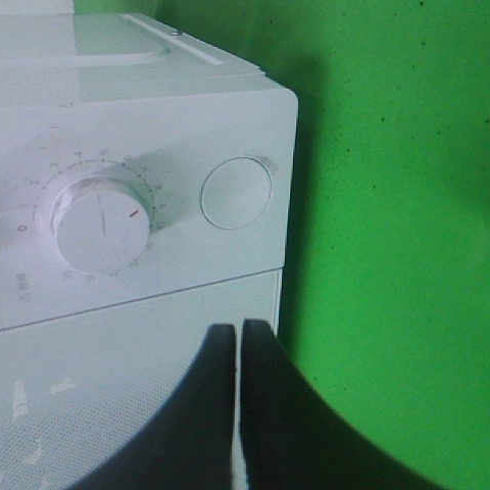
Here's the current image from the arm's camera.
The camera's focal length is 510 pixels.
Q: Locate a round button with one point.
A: column 236, row 191
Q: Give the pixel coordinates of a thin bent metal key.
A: not in the image
